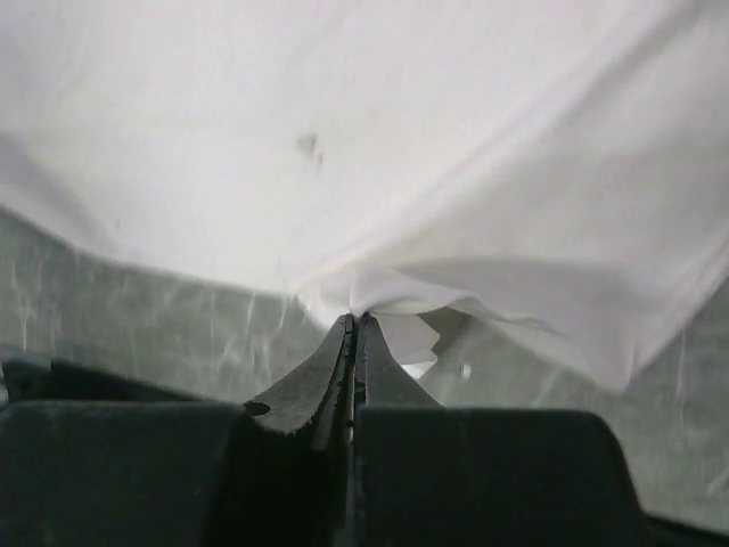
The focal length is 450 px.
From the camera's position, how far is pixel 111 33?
331 mm

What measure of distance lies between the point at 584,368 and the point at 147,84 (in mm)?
357

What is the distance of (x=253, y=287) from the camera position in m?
0.341

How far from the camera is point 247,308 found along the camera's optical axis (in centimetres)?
34.9

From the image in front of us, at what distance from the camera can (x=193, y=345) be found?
15.24 inches

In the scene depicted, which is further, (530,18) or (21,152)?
(21,152)

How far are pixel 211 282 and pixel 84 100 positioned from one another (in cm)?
18.1

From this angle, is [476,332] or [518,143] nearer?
[518,143]

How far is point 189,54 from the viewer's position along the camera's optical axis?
1.010 feet

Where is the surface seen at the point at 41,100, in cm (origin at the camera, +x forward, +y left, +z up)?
(38.2, 28.6, 14.7)

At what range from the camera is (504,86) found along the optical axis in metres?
0.234

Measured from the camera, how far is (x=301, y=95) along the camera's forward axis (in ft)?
0.925

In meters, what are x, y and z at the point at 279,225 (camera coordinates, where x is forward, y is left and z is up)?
(0.315, 0.066, 0.033)

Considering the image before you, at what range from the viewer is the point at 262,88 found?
0.292m

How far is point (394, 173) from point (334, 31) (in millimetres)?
90

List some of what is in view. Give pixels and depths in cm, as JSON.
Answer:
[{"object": "cloth", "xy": [376, 171], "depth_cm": 27.5}]

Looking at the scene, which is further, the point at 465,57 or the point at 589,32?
the point at 465,57

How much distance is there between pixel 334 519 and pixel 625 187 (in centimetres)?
21.7
